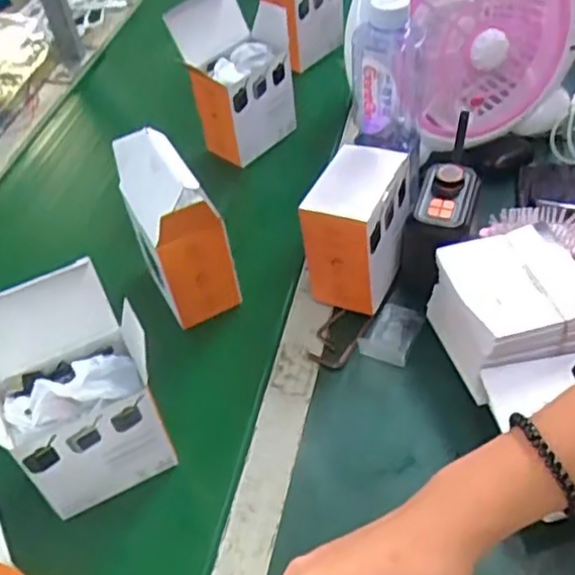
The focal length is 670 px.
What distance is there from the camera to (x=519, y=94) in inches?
30.12

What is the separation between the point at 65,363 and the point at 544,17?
587 millimetres

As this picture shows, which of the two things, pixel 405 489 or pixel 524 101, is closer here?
pixel 405 489

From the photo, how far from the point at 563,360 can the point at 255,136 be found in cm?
42.2

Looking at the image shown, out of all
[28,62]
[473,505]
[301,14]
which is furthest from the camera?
[28,62]

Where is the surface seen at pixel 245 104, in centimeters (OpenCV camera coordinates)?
(-4.7, -20.5, 74.9)

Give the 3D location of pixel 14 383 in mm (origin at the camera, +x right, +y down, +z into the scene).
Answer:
(-193, 68, 475)

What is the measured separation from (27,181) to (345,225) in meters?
0.539

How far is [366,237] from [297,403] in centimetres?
15.0

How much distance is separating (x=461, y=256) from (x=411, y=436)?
5.92 inches

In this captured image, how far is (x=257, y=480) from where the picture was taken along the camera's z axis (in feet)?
1.714

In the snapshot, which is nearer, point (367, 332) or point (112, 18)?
point (367, 332)

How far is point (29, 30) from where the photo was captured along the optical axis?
0.970 m

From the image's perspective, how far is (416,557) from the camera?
310mm

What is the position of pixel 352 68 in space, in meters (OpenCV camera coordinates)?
(0.057, -0.192, 0.585)

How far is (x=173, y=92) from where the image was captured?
107.5 centimetres

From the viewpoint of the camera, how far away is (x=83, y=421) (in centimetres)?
46.1

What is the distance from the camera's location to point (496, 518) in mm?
313

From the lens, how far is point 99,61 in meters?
1.014

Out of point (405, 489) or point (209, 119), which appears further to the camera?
point (209, 119)

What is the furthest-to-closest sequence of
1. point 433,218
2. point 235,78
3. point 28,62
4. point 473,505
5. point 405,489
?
point 28,62, point 235,78, point 433,218, point 405,489, point 473,505

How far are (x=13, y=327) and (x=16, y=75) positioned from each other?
2.011 feet

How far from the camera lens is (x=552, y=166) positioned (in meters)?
0.721
